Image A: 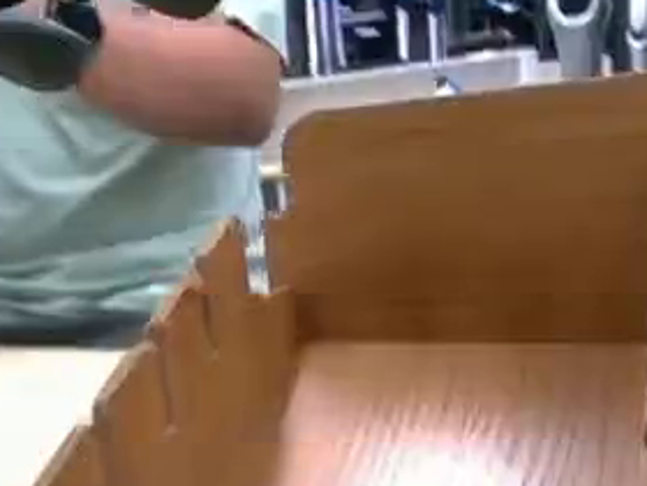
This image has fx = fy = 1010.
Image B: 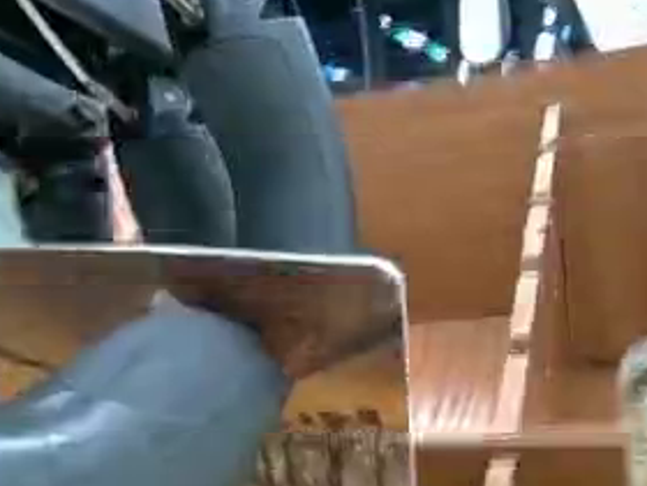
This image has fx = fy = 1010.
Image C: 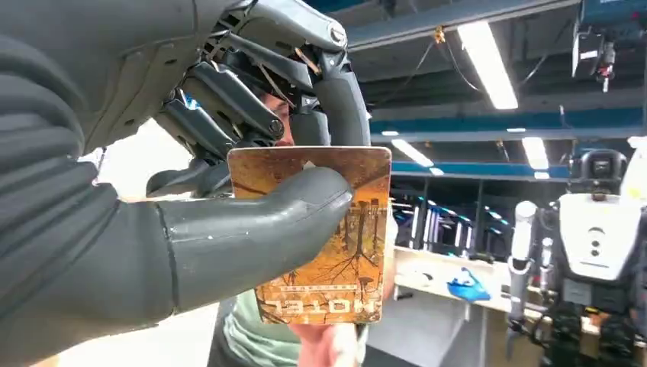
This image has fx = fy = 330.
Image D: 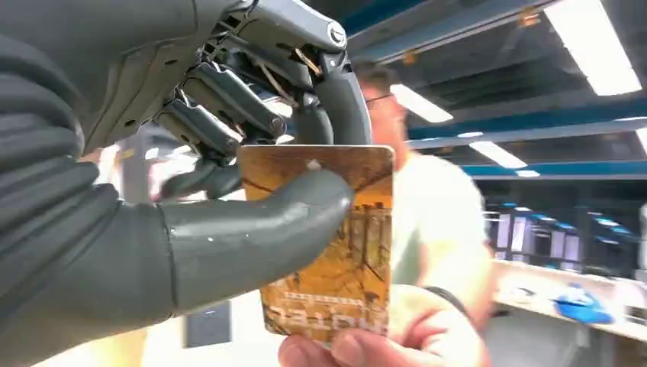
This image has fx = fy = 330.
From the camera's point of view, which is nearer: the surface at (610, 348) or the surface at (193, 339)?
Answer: the surface at (193, 339)
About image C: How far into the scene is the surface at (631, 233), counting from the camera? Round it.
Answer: 127 cm
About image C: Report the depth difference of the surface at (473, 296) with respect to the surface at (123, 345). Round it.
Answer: 183 cm
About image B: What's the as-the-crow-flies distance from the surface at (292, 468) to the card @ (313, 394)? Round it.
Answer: 1 cm
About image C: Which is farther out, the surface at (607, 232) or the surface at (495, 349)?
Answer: the surface at (495, 349)
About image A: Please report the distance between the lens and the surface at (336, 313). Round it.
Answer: 26 cm
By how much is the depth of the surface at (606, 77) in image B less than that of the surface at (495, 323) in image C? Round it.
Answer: 193 cm
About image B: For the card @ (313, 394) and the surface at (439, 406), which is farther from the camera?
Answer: the surface at (439, 406)
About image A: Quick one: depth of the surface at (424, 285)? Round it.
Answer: 25 cm
